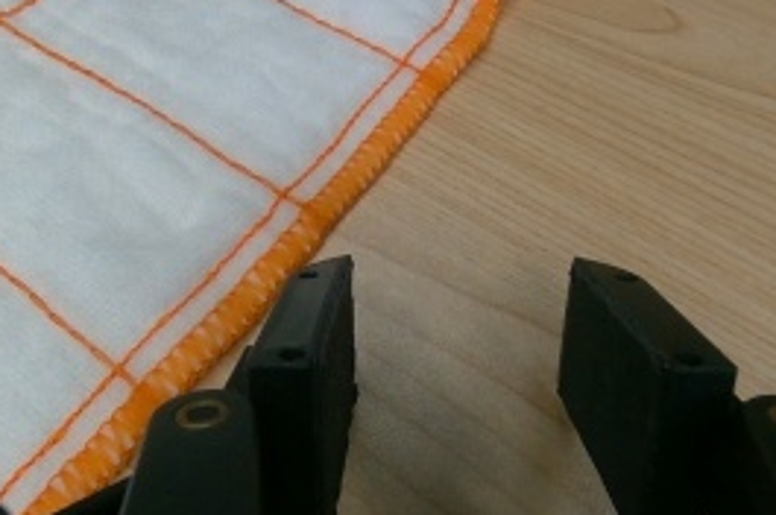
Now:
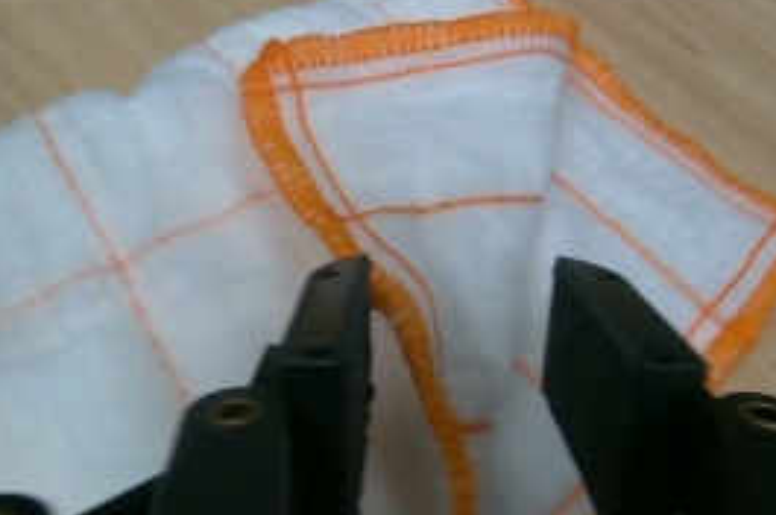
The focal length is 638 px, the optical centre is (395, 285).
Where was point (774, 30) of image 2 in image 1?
out of view
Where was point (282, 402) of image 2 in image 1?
on the gripper
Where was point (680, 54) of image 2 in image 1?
out of view
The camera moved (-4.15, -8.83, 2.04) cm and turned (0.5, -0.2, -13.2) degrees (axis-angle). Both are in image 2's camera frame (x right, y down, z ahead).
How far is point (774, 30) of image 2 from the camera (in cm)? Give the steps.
Same point in image 1: out of view, so can't triangulate
Estimated depth ≈ 20.7 cm
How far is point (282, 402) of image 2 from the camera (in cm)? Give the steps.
Same point in image 1: it moves with the camera, so can't triangulate
Estimated depth ≈ 7.1 cm
